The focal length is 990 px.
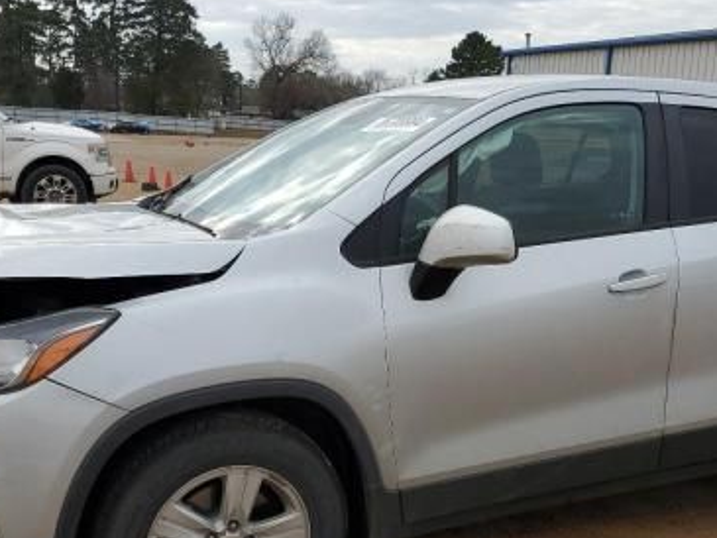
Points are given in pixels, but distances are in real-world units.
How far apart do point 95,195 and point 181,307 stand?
36.2ft

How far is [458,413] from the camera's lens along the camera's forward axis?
3106 mm

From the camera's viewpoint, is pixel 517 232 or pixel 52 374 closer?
pixel 52 374

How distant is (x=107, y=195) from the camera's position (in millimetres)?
14184

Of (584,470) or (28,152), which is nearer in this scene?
(584,470)

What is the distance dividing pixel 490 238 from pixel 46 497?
4.66 ft

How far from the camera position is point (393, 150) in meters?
3.28

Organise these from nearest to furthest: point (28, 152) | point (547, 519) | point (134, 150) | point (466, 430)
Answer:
point (466, 430) < point (547, 519) < point (28, 152) < point (134, 150)

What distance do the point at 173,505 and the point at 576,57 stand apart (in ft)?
109

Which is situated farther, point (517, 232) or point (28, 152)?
point (28, 152)

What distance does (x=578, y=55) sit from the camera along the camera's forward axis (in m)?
34.0

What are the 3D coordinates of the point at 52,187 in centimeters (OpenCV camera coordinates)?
(-391, -103, 1297)

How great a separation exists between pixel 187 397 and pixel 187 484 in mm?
260

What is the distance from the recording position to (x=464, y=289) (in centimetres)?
308

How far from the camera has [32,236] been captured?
3.18 meters

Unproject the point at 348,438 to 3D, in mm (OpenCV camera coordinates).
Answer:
(-30, 516, 2975)

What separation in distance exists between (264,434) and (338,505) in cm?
35

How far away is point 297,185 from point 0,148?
10320mm

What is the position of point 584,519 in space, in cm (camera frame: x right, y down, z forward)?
(95, 105, 406)

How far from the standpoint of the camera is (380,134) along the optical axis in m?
3.51

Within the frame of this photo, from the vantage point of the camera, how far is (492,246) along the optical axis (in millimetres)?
2870

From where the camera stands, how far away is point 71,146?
1295cm

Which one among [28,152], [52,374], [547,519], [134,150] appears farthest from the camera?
[134,150]
